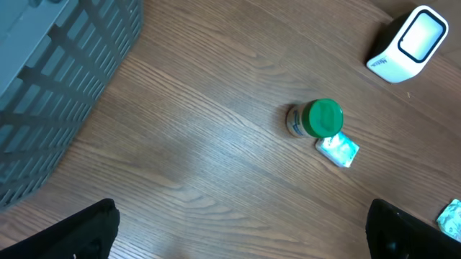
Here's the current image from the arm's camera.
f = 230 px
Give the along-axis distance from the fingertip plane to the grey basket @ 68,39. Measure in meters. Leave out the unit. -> 0.131
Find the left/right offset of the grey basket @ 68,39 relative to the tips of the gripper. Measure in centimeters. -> left by 13.3
